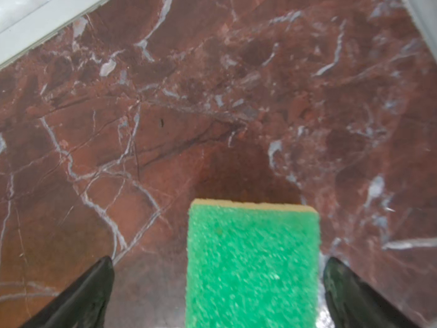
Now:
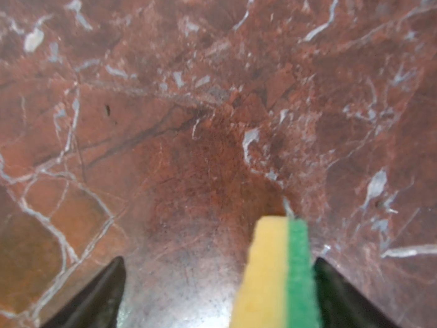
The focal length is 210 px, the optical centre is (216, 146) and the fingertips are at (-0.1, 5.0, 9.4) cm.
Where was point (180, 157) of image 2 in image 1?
[218, 161]
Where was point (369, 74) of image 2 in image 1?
[366, 101]
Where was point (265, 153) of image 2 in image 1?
[286, 160]
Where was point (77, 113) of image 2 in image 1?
[137, 124]
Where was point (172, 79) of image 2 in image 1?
[214, 100]
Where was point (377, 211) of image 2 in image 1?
[377, 209]
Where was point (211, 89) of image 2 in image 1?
[244, 109]
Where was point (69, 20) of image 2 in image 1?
[136, 54]
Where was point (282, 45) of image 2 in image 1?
[299, 78]
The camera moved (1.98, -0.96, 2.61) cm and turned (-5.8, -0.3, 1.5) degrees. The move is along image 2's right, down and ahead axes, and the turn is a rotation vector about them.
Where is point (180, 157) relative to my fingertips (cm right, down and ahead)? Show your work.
Match in image 1: (218, 161)
Lens distortion: small
Without the rotation = (218, 161) rotated by (5.8, 0.3, -1.5) degrees = (219, 140)
Parallax in x = 219 - 180 = 39 px
Pixels from centre = 219 - 216 = 3 px
Depth = (focal length * move right - pixels from centre * move ahead) / parallax = (210 * 1.98 - 3 * 2.61) / 39 = (415.8 - 7.83) / 39 = 407.97 / 39 = 10.5 cm
Right of the camera = (x - centre x) * depth / focal length = (180 - 216) * 10.5 / 210 = -1.8 cm
Down from the camera = (y - centre y) * depth / focal length = (157 - 146) * 10.5 / 210 = 0.6 cm
Offset = (right, down, depth) - fingertips = (-1.8, 0.6, 10.5) - (-0.1, 5.0, 9.4) = (-1.7, -4.4, 1.1) cm
Between the fingers? no
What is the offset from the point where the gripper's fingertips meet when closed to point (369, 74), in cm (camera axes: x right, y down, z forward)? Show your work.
Match in image 1: (366, 101)
Lens distortion: small
Without the rotation = (366, 101) rotated by (5.8, 0.3, -1.5) degrees = (370, 74)
Parallax in x = 370 - 369 = 1 px, too small to triangulate
Estimated depth ≈ 9.7 cm
Right of the camera ≈ 7.1 cm
Down from the camera ≈ -3.1 cm
Offset = (right, down, depth) - fingertips = (7.1, -3.1, 9.7) - (-0.1, 5.0, 9.4) = (7.2, -8.1, 0.3) cm
Between the fingers? no
